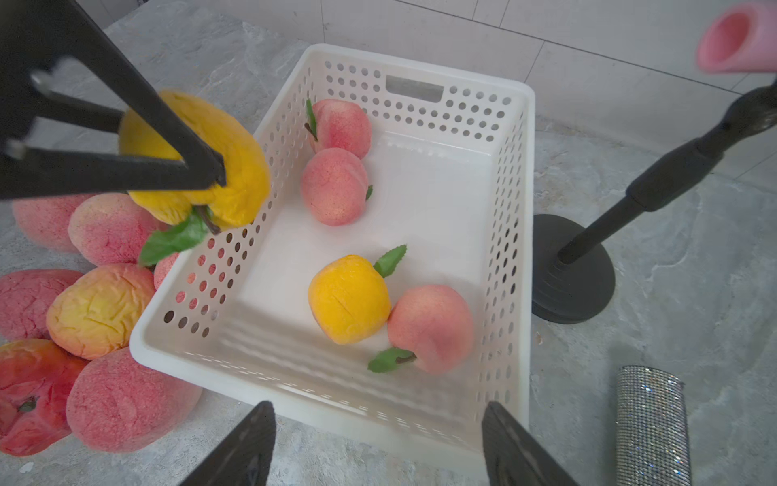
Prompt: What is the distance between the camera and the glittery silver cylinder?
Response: 204 mm

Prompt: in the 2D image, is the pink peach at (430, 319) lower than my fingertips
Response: No

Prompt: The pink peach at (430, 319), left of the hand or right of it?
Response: Right

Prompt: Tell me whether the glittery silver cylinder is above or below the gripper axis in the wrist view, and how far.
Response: Down: 113 mm

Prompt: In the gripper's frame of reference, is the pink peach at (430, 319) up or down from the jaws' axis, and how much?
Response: Down: 44 mm

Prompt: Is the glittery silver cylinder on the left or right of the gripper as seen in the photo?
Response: Right

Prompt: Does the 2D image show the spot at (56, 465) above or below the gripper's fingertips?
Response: Below

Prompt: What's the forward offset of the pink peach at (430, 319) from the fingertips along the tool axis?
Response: 102 mm

